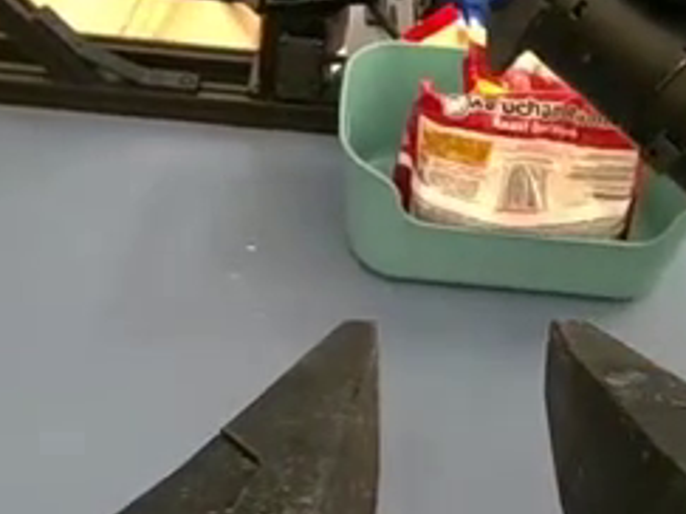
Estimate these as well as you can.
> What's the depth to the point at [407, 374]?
45.8 centimetres
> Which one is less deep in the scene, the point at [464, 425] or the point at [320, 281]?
the point at [464, 425]
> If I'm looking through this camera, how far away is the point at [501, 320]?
49.3 centimetres
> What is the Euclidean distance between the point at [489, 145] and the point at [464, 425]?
13.5 centimetres
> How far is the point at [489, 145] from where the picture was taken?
45.2 centimetres
